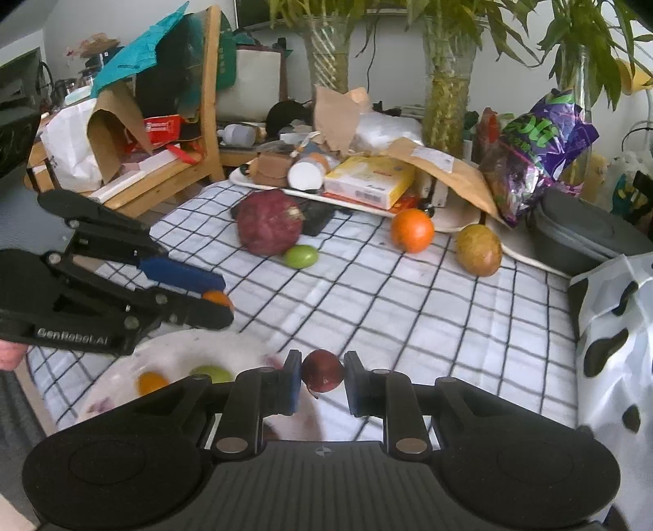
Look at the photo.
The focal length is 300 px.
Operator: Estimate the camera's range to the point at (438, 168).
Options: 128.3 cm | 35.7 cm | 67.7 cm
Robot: 35.7 cm
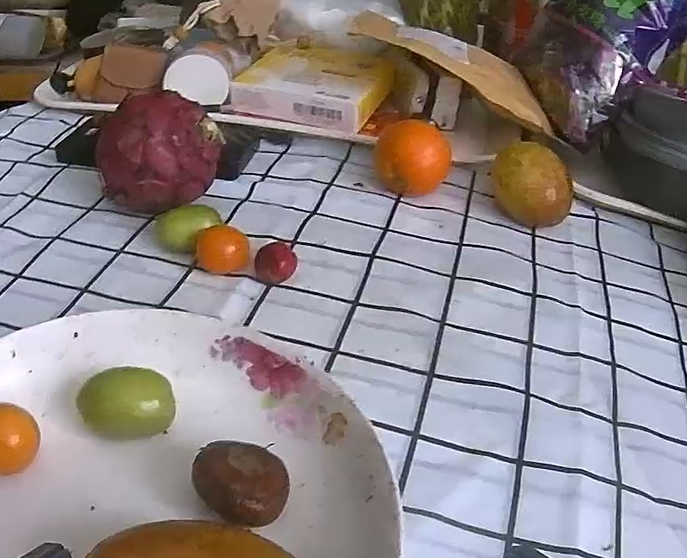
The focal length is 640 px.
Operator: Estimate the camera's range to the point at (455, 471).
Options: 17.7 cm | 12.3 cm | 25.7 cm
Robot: 25.7 cm
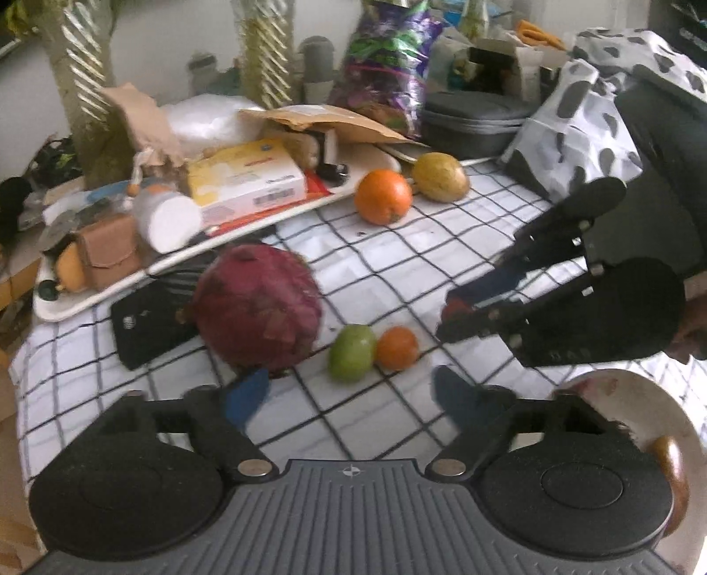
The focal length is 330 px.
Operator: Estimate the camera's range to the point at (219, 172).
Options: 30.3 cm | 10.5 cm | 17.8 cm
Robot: 30.3 cm
